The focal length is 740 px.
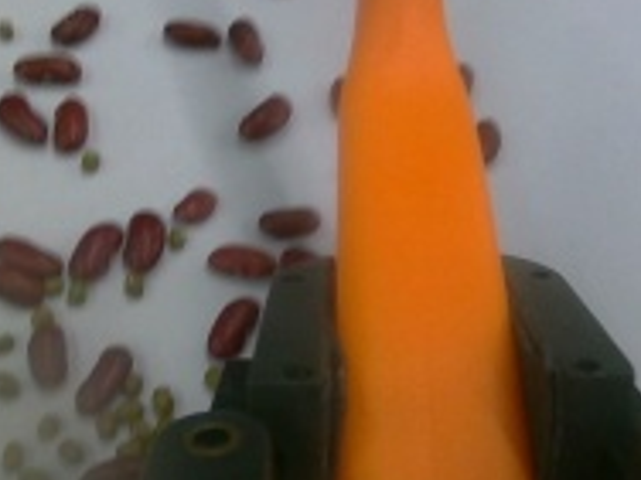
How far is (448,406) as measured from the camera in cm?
8.1

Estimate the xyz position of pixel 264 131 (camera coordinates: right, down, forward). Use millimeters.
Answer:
(-14, -28, 192)

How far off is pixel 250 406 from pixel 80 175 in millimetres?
121

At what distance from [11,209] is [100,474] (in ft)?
0.22

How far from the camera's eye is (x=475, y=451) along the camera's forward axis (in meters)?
0.08

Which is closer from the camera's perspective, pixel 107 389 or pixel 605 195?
pixel 107 389

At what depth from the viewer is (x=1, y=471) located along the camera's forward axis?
14.1 centimetres

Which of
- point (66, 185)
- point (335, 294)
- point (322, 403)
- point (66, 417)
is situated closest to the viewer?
point (322, 403)

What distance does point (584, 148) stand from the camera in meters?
0.21

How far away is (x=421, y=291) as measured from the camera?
0.09 metres

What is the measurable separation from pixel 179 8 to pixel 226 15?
0.01 metres

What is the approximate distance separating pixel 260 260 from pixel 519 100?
9.5 centimetres

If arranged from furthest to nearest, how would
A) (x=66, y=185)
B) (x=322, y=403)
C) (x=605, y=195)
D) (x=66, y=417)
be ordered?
(x=605, y=195) > (x=66, y=185) > (x=66, y=417) > (x=322, y=403)

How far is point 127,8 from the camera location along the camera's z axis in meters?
0.21

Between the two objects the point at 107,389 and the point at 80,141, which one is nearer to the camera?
the point at 107,389

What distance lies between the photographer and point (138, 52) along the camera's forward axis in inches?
8.10

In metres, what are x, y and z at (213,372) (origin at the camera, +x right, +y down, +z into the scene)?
(-0.022, 0.028, 0.155)

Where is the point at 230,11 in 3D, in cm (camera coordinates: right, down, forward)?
(-2.6, -6.6, 22.0)

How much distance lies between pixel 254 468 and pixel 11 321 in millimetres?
109

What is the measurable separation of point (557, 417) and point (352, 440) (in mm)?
22

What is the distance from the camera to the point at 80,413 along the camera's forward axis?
5.83 inches

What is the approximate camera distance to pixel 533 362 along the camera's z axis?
0.08 metres

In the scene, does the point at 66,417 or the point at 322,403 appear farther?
the point at 66,417
